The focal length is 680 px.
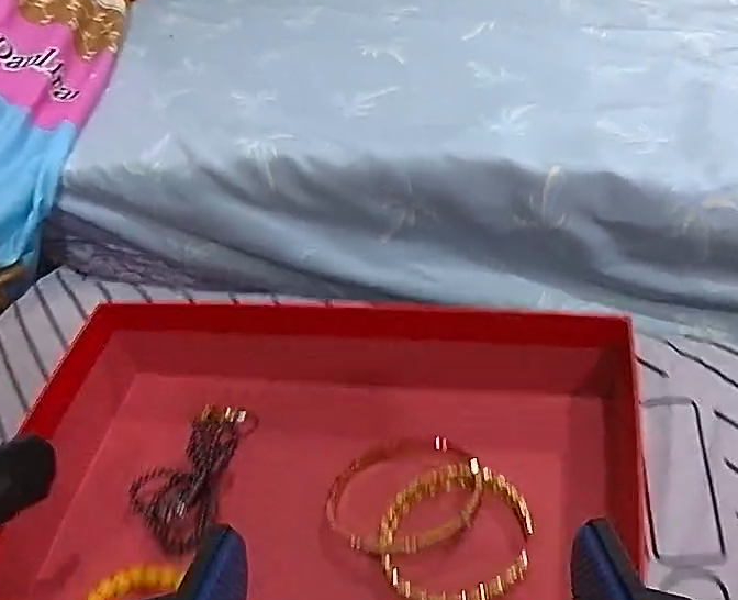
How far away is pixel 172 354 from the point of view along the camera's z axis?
0.319m

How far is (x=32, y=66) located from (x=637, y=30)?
1.684 feet

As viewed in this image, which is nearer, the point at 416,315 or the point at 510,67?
the point at 416,315

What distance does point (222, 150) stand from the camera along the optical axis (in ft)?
1.401

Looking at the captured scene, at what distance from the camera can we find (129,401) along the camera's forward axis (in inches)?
12.66

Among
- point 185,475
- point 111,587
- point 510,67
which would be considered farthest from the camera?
point 510,67

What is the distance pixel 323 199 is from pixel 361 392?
154 mm

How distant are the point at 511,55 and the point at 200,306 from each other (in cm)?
31.6

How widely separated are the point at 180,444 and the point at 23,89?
38.9cm

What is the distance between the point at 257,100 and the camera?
0.476m

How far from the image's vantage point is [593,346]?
25.9 cm

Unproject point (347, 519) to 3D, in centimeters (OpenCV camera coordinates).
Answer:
(-0.9, 8.5, 25.4)

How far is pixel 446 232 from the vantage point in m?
0.401

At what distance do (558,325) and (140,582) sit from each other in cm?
19.4

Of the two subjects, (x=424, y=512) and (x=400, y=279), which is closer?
(x=424, y=512)

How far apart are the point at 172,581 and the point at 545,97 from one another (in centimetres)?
35.7

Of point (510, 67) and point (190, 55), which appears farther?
point (190, 55)

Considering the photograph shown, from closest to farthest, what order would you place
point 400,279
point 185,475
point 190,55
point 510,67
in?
point 185,475
point 400,279
point 510,67
point 190,55

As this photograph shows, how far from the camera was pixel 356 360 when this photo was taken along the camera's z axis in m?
0.293

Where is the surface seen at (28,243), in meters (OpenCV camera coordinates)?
(-0.256, -0.047, 0.467)

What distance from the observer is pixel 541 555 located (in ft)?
0.748

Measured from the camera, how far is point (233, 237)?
0.450m

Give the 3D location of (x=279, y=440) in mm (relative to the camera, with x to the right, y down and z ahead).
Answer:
(-39, 60, 289)
